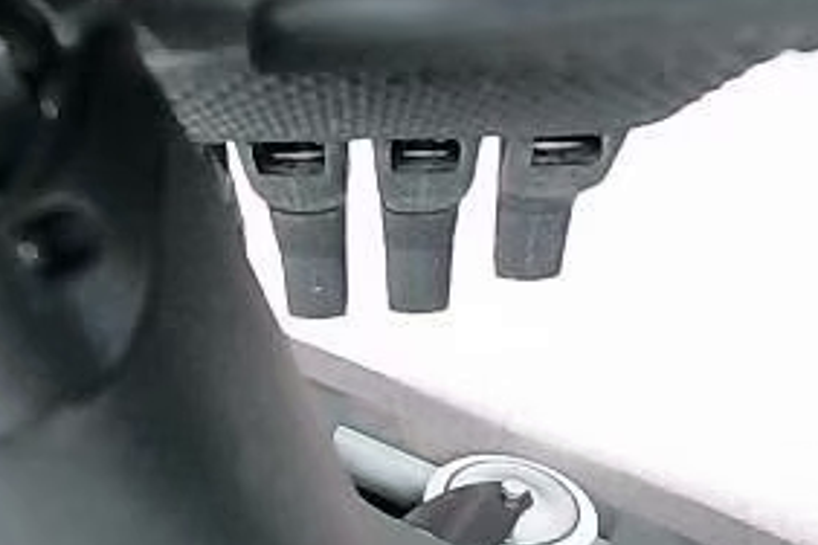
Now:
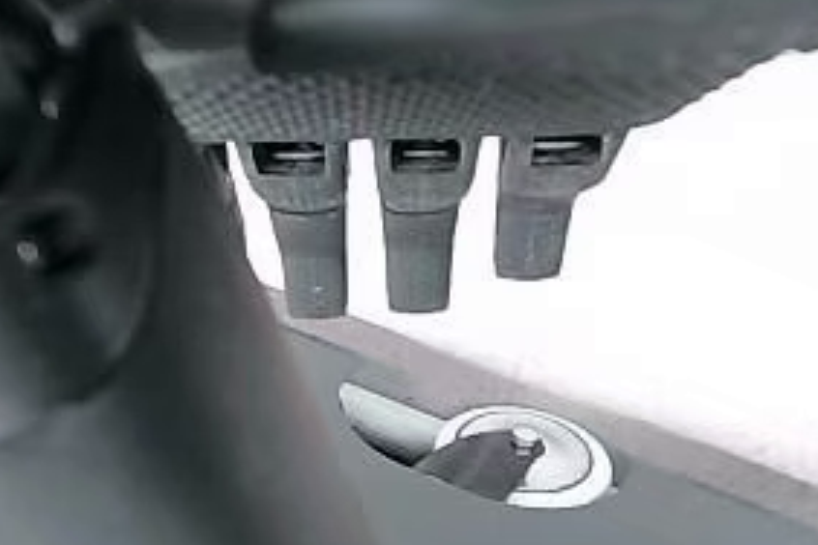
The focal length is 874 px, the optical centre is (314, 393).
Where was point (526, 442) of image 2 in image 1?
[515, 494]
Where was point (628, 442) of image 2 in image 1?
[614, 494]
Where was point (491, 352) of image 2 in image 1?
[483, 400]
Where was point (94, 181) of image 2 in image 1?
on the gripper
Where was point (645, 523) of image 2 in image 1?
out of view
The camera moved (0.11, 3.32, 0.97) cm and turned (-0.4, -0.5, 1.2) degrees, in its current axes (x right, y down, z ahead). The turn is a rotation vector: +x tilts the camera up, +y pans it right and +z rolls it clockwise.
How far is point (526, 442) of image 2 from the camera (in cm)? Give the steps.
Match in image 1: (515, 494)
Lens distortion: small
Corrected for the turn = (515, 494) rotated by (0.4, 0.5, -1.2) degrees = (525, 484)
Parallax in y = 484 − 442 = 42 px
Pixels from centre = 484 − 393 = 91 px
Depth = (focal length × move down − pixels from centre × move ahead) ÷ parallax = (874 × 3.32 − 91 × 0.97) ÷ 42 = (2901.68 − 88.27) ÷ 42 = 2813.41 ÷ 42 = 67.0 cm
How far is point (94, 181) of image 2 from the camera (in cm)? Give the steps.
Match in image 1: it moves with the camera, so can't triangulate
Depth ≈ 5.7 cm
